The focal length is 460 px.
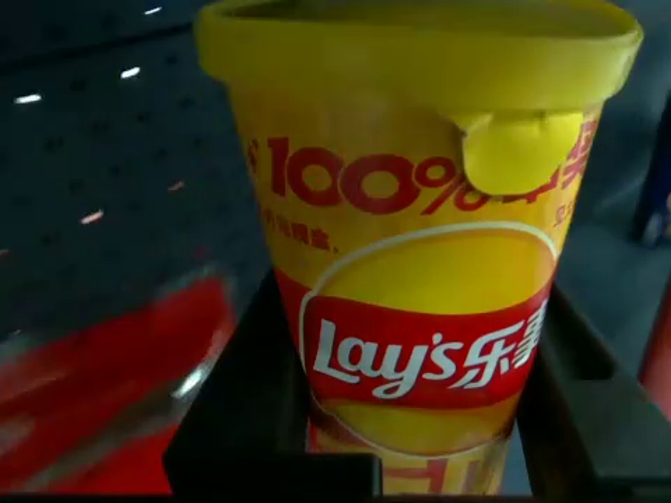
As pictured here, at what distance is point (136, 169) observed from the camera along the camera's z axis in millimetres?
317

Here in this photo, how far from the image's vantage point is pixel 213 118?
1.076 feet

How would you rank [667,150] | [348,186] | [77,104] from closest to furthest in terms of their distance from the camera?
[348,186], [77,104], [667,150]

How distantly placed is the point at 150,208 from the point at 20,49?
114 millimetres

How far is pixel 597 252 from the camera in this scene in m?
0.589

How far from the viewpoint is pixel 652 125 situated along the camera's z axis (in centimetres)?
67.9

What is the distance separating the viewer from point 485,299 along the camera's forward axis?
66 millimetres

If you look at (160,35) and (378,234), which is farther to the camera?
(160,35)

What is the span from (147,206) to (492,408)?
0.993ft

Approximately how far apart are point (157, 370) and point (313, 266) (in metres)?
0.306

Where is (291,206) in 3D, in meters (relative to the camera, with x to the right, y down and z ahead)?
(-0.006, -0.006, 0.067)

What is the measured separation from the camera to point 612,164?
65.6 centimetres

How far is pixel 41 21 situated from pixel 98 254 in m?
0.144

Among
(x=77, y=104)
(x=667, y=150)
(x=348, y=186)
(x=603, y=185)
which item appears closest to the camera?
(x=348, y=186)

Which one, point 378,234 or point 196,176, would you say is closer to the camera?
point 378,234

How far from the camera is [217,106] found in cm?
32.6

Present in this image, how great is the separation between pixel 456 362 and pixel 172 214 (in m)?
0.306

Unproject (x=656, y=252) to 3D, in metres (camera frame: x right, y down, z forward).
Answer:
(0.426, 0.001, 0.568)

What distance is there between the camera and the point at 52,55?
0.887 ft

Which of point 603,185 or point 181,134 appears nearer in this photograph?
point 181,134

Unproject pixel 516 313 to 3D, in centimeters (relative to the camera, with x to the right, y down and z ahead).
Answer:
(2.9, 1.0, 6.9)

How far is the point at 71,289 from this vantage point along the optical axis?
0.325m

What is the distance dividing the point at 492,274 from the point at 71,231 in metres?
0.315
